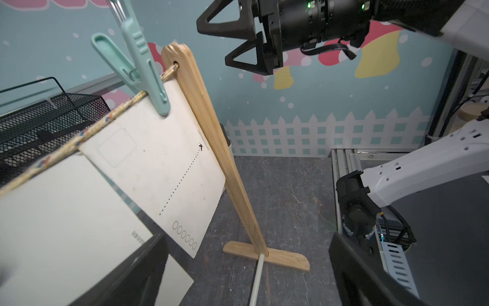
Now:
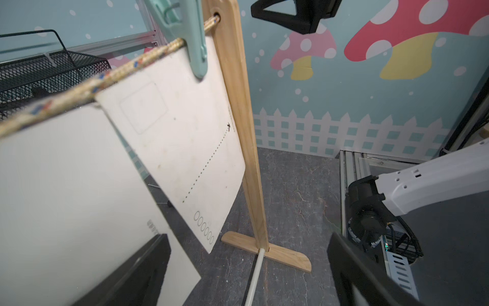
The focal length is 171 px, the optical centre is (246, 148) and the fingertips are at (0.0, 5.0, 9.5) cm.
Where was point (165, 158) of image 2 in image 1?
[139, 182]
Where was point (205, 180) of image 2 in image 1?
[181, 194]
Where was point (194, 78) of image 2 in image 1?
[159, 116]
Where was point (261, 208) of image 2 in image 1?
[251, 214]
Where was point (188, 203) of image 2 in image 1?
[165, 215]
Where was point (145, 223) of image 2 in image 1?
[130, 233]
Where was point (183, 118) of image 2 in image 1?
[152, 148]
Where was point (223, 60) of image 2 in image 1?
[188, 94]
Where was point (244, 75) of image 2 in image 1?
[207, 103]
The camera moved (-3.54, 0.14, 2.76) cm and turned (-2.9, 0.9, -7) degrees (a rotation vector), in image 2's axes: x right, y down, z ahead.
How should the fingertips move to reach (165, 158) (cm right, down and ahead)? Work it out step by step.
Same point in image 1: (139, 182)
Lens distortion: small
Corrected for the turn = (139, 182) rotated by (2.9, -0.9, 7) degrees = (133, 160)
Parallax in x = 133 - 165 = -32 px
Pixels from centre = 133 - 246 = -113 px
Depth = (focal length * move right - pixels from centre * move ahead) / parallax = (171 * (-3.54) - (-113) * 2.76) / (-32) = (-605.34 - (-311.88)) / (-32) = -293.46 / (-32) = 9.2 cm
Right of the camera = (x - centre x) * depth / focal length = (165 - 246) * 9.2 / 171 = -4.4 cm
Down from the camera = (y - centre y) * depth / focal length = (158 - 148) * 9.2 / 171 = 0.5 cm
From the fingertips = (right, down, depth) - fingertips = (-4.4, 0.5, 9.2) - (0.0, 5.0, 9.5) = (-4.4, -4.5, -0.3) cm
Between the fingers? no
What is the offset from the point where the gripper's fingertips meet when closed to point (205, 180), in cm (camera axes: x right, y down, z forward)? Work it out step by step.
Same point in image 1: (181, 194)
Lens distortion: small
Corrected for the turn = (181, 194) rotated by (2.9, -0.9, 7) degrees = (174, 177)
Parallax in x = 174 - 205 = -31 px
Pixels from centre = 174 - 246 = -72 px
Depth = (focal length * move right - pixels from centre * move ahead) / parallax = (171 * (-3.54) - (-72) * 2.76) / (-31) = (-605.34 - (-198.72)) / (-31) = -406.62 / (-31) = 13.1 cm
Right of the camera ≈ -3.1 cm
Down from the camera ≈ 2.3 cm
From the fingertips = (right, down, depth) - fingertips = (-3.1, 2.3, 13.1) - (0.0, 5.0, 9.5) = (-3.1, -2.7, 3.6) cm
Between the fingers? no
